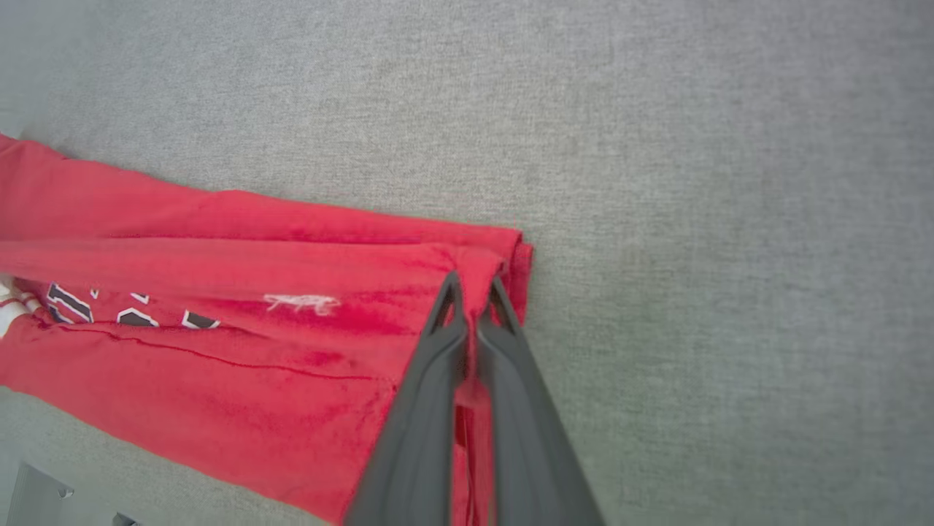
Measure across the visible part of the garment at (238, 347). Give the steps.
Actual span ≈ 13.7 cm
Edges: (215, 477), (266, 197)
Span in the image = √((266 - 215)² + (477 - 197)²) = 285 px
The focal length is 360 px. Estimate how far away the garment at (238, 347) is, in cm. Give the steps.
Distance from the camera = focal length × actual span / span in the image = 360 × 13.7 / 285 = 17.3 cm
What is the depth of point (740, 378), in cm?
11.9
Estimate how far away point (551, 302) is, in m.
0.137
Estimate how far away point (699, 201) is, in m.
0.130
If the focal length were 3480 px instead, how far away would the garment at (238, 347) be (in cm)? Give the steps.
Distance from the camera = focal length × actual span / span in the image = 3480 × 13.7 / 285 = 167.3 cm
